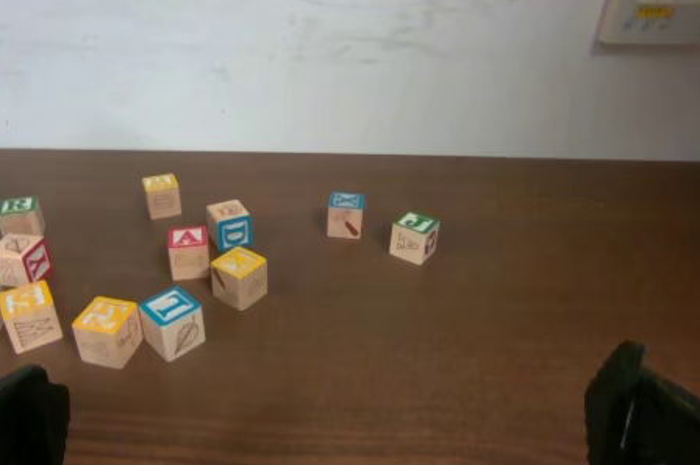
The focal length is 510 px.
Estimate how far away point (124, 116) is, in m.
0.62
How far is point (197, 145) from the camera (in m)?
0.64
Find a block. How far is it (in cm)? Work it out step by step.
Location: (107, 325)
Endpoints: (72, 325), (143, 339)
Apparent size = √((143 - 72)² + (339 - 325)²) = 72 px
True size ≈ 4.5 cm
Depth = focal length · true size / apparent size = 510 · 4.5 / 72 = 31.9 cm
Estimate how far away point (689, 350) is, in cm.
34.7
